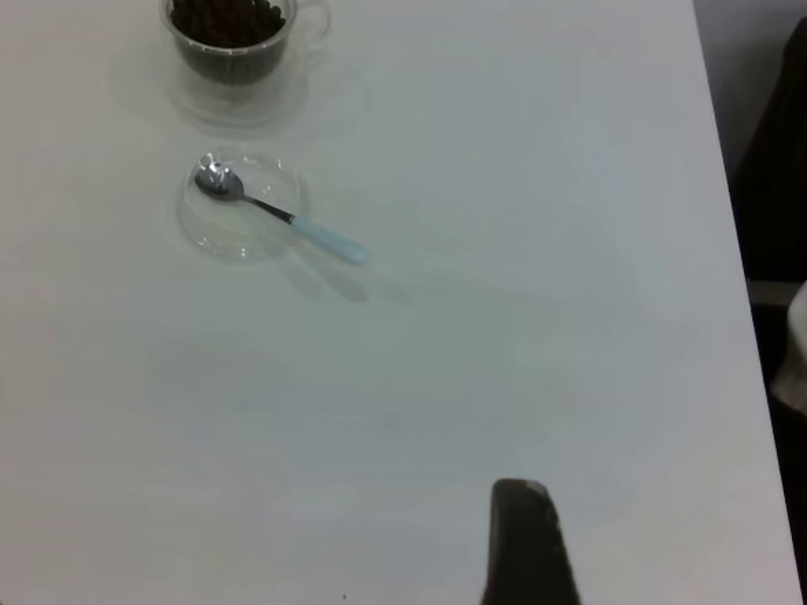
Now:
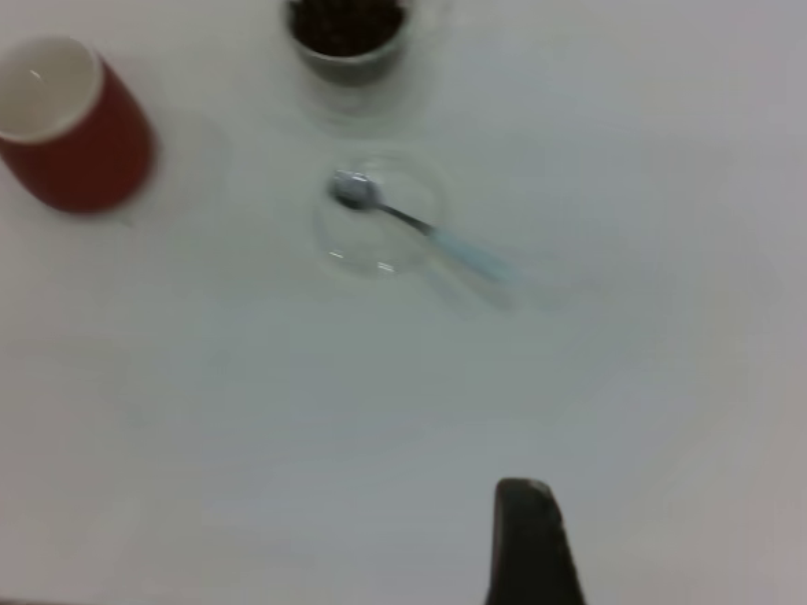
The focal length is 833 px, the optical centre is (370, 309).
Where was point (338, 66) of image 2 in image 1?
[215, 56]
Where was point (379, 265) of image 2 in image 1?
[238, 251]
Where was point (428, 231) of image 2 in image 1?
[292, 219]
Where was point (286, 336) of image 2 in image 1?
[137, 309]
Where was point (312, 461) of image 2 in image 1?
[151, 430]
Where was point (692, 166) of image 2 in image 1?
[533, 193]
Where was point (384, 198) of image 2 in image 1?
[250, 191]
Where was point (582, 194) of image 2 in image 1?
[436, 206]
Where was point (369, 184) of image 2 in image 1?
[236, 178]
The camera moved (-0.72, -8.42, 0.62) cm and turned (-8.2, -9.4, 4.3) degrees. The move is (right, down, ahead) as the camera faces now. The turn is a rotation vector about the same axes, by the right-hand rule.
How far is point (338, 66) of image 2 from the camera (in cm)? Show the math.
Same point in image 1: (215, 56)
Lens distortion: small
With the camera's turn undone = (215, 56) rotated by (8.2, 9.4, -4.3) degrees = (325, -67)
Parallax in y = -67 - 66 = -133 px
Pixels from centre = -67 - 309 = -376 px
Depth = (focal length * move down - pixels from centre * move ahead) / parallax = (833 * (-8.42) - (-376) * 0.62) / (-133) = (-7013.86 - (-233.12)) / (-133) = -6780.74 / (-133) = 51.0 cm
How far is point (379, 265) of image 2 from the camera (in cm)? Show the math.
Same point in image 1: (238, 251)
Lens distortion: small
With the camera's turn undone = (238, 251) rotated by (8.2, 9.4, -4.3) degrees = (366, 136)
Parallax in y = 136 - 265 = -129 px
Pixels from centre = 136 - 309 = -173 px
Depth = (focal length * move down - pixels from centre * move ahead) / parallax = (833 * (-8.42) - (-173) * 0.62) / (-129) = (-7013.86 - (-107.26)) / (-129) = -6906.6 / (-129) = 53.5 cm
